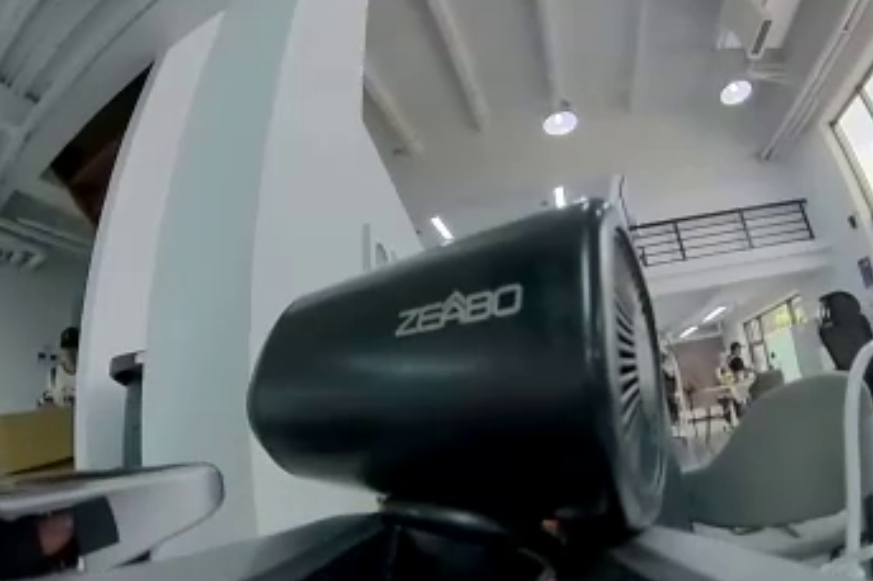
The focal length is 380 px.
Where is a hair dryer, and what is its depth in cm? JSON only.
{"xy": [458, 394], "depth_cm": 8.3}
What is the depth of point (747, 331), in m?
5.738
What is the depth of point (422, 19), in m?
4.005
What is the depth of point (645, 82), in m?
4.761
